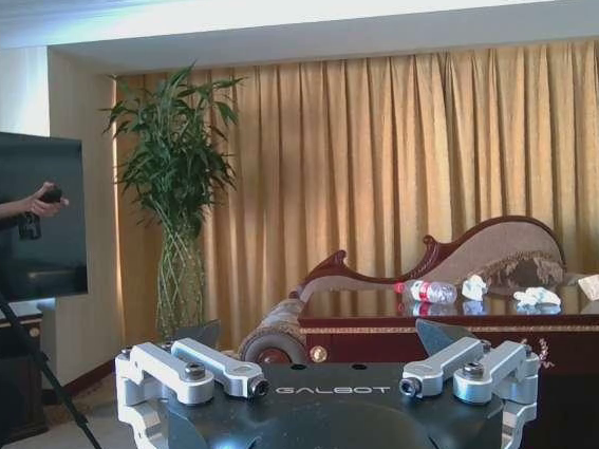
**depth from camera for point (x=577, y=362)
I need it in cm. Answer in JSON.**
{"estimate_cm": 103}

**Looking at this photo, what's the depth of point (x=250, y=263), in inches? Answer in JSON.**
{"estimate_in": 130}

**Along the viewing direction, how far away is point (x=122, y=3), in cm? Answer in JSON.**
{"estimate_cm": 257}

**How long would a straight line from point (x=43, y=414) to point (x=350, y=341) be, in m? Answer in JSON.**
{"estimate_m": 2.10}

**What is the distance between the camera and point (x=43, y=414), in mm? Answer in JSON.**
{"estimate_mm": 2277}

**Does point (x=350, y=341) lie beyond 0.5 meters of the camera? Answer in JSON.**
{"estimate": true}

